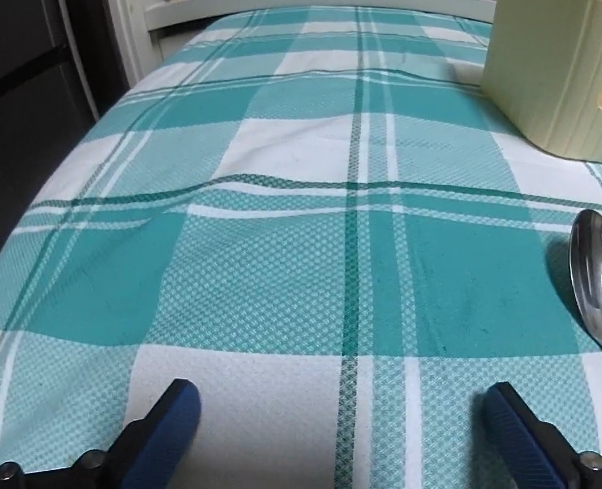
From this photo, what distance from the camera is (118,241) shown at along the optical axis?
169mm

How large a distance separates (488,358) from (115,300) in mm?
157

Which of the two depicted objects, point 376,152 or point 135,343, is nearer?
point 135,343

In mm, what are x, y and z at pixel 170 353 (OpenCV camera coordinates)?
(-50, 40, 123)

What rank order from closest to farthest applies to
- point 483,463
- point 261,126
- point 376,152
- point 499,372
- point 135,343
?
1. point 483,463
2. point 499,372
3. point 135,343
4. point 376,152
5. point 261,126

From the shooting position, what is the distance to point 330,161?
0.648 ft

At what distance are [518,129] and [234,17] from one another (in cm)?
53.8

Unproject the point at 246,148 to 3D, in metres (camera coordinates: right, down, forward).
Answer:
(-0.035, -0.061, 0.215)

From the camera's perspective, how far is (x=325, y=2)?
535mm

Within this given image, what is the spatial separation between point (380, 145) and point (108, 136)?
0.222m

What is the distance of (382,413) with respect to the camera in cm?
10.2

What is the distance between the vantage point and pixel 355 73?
29.4cm

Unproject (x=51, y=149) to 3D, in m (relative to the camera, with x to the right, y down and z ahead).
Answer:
(-0.656, -0.267, 0.729)

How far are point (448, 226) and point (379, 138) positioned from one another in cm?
8.3

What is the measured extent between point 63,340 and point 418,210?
0.589ft

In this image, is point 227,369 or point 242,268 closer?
point 227,369

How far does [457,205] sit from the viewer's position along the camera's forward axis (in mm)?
167

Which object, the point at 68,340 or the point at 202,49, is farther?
the point at 202,49

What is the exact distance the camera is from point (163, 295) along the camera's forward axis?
0.465 ft

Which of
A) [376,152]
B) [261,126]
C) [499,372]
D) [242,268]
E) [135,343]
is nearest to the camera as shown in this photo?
[499,372]

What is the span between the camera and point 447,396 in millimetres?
104

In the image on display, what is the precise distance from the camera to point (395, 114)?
0.234m

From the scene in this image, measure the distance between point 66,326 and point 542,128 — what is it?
1.016 ft
